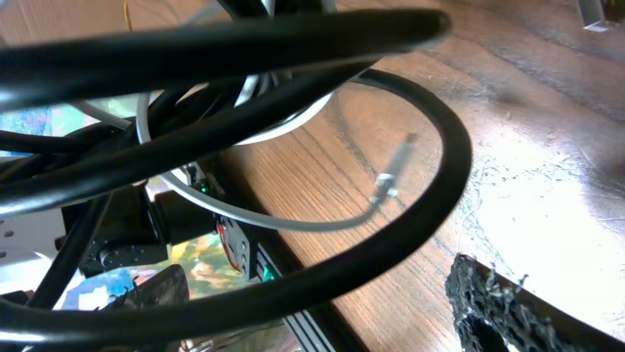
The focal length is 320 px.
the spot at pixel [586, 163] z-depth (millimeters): 99
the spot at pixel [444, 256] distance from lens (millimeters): 154
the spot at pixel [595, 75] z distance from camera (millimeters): 92
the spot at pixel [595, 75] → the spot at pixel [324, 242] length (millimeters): 188
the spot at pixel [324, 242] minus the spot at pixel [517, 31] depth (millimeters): 140
